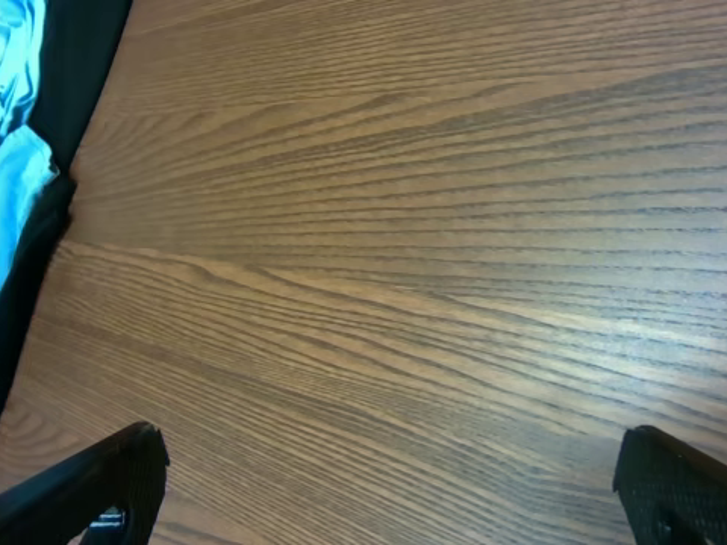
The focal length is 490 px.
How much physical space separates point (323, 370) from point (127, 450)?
0.215m

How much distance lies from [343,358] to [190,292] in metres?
0.150

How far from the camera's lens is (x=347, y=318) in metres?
0.294

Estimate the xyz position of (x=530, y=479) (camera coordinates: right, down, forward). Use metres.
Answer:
(0.077, 0.095, 0.222)

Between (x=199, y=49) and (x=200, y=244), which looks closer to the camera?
(x=200, y=244)

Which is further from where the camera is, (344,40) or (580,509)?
(344,40)

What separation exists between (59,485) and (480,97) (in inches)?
10.32

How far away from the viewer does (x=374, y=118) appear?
31.1cm

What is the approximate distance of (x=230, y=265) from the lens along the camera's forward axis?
1.176ft

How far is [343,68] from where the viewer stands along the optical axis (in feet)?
1.094

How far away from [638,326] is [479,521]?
0.387 ft

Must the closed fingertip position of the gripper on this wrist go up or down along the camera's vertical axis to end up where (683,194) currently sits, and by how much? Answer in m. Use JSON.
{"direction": "up", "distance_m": 0.069}

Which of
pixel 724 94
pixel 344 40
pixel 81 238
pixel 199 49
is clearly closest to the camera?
pixel 724 94

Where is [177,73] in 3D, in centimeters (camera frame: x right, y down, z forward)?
(-16.3, -17.6, 44.0)

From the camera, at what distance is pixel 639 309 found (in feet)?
0.687

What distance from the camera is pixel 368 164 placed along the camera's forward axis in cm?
30.7

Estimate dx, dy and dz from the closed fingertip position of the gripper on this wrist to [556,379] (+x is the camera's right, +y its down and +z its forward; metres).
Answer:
(0.085, 0.015, 0.129)

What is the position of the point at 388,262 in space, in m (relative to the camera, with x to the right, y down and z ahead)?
(0.015, -0.006, 0.286)

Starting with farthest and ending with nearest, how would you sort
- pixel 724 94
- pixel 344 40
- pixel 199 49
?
pixel 199 49
pixel 344 40
pixel 724 94

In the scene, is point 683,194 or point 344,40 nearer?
point 683,194

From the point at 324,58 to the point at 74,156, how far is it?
1.046 ft

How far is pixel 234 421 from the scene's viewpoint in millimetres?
329

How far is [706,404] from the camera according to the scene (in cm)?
19.0

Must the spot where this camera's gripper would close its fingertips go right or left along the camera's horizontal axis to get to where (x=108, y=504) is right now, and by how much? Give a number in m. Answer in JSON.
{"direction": "left", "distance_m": 0.045}

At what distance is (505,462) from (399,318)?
0.302ft

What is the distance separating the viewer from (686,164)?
209mm

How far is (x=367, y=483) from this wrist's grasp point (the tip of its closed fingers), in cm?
19.1
